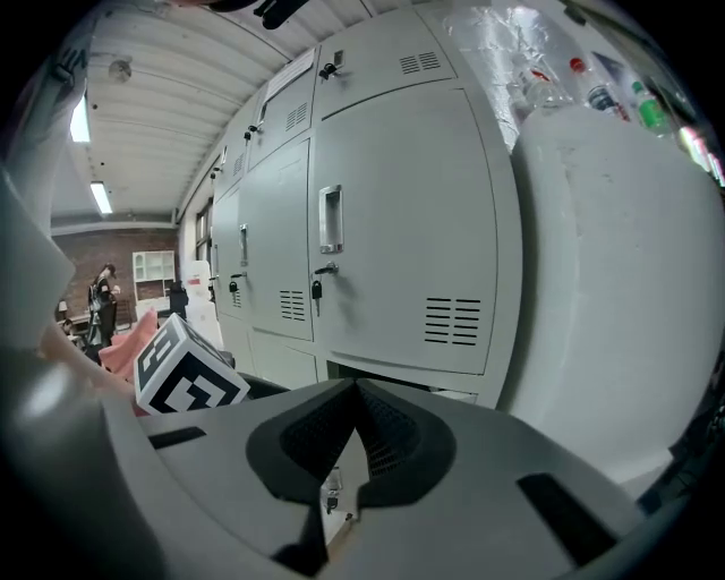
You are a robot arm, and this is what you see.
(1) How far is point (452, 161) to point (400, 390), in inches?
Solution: about 10.1 inches
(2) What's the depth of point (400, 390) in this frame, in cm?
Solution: about 9.1 centimeters
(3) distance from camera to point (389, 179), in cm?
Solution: about 20.6 centimeters
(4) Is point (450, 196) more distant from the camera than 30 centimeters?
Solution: no
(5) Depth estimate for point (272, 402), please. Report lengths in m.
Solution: about 0.072 meters
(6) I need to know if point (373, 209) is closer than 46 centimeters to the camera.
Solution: yes
